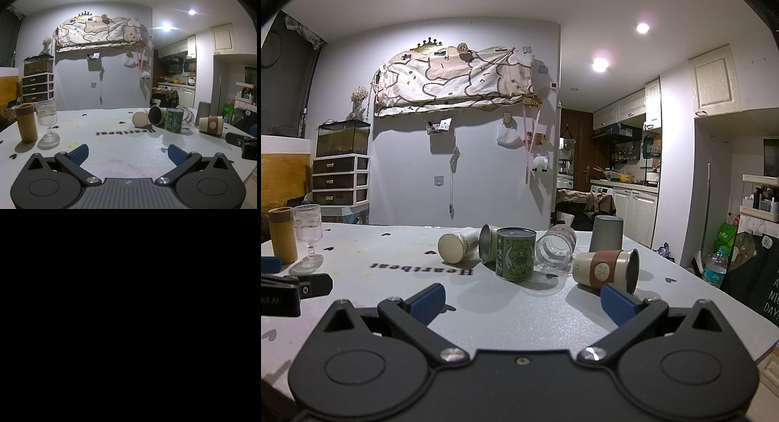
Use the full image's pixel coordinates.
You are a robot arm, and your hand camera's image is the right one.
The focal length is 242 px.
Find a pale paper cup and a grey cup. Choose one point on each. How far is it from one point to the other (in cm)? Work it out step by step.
Pale paper cup: at (457, 246), depth ≈ 46.5 cm
Grey cup: at (608, 233), depth ≈ 45.2 cm
Offset across the image ≈ 29.7 cm
Depth offset = 46.5 − 45.2 = 1.3 cm
Distance = √(offset across the image² + depth offset²) = √(29.7² + 1.3²) = 29.7 cm
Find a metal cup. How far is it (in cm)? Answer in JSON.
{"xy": [488, 246], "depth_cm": 50.8}
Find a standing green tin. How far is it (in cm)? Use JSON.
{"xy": [515, 258], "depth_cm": 41.4}
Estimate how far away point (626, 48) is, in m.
1.350
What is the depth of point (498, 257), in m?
0.428
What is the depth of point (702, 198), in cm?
145.3
